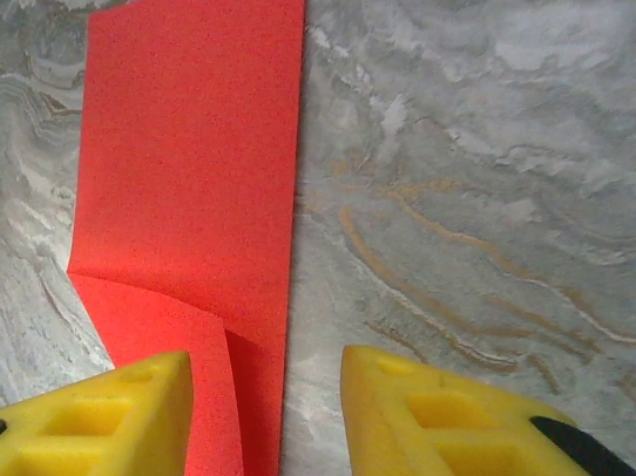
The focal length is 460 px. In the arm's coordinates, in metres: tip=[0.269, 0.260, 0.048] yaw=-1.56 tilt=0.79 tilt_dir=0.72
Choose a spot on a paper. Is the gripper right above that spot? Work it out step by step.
Paper: at (181, 256)
Spot straight below the gripper: (333, 344)
Gap right in the picture ≈ -0.051 m
Gap up in the picture ≈ 0.024 m
Picture right, in the arm's axes = (cos(yaw), sin(yaw)) = (cos(-1.56), sin(-1.56)) = (0.011, -1.000)
Picture up, in the arm's axes = (-sin(yaw), cos(yaw)) = (1.000, 0.011)
Move = gap right * picture right + gap up * picture up = -0.051 * (0.011, -1.000) + 0.024 * (1.000, 0.011) = (0.023, 0.051) m
Target = tip + move = (0.269, 0.260) + (0.023, 0.051) = (0.292, 0.311) m
Length of the move = sqrt(0.023^2 + 0.051^2) = 0.056 m
Lined up (within 0.02 m)? 0.056 >= 0.02, so no
